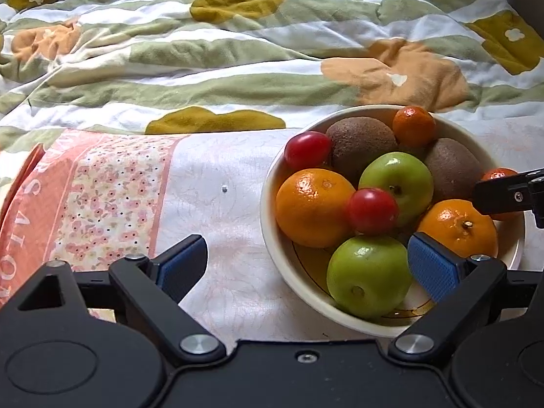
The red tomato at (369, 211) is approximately 3.3 cm in width.
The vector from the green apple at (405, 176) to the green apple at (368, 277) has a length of 7.6 cm.
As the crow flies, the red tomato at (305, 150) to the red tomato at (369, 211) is 7.5 cm.
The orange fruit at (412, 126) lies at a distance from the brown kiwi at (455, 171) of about 5.2 cm.
